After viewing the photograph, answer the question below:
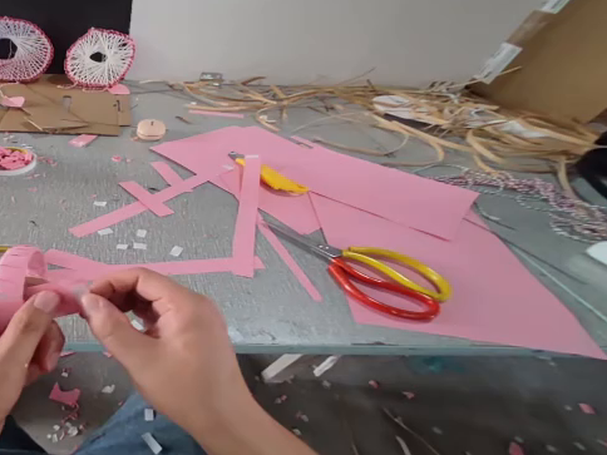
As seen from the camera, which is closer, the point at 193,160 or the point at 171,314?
the point at 171,314

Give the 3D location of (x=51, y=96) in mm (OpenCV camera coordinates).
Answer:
(-462, -351, 667)

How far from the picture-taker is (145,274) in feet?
0.747

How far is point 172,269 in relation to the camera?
0.419m

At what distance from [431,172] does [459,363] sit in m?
1.120

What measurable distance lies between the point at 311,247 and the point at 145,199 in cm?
21.3

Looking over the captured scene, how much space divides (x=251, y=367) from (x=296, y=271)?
0.953 meters

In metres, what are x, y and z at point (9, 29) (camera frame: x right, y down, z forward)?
(-0.546, -0.546, 0.624)

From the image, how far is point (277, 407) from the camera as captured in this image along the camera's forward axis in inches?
47.52

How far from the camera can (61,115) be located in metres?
0.608

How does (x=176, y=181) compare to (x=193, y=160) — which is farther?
(x=193, y=160)

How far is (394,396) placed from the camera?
144.2 cm

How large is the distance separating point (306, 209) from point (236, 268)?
182 mm

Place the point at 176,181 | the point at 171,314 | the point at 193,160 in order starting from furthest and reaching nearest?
the point at 193,160, the point at 176,181, the point at 171,314

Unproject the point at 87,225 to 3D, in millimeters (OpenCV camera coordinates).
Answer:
(-235, 2, 425)

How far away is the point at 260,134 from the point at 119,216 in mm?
391

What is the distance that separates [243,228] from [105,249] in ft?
0.584

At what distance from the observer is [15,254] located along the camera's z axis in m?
0.212

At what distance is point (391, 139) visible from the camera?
2.880ft

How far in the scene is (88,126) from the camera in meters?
0.605

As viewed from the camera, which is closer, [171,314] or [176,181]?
[171,314]

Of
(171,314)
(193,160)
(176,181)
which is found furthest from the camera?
(193,160)

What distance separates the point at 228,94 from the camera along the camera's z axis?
898 millimetres
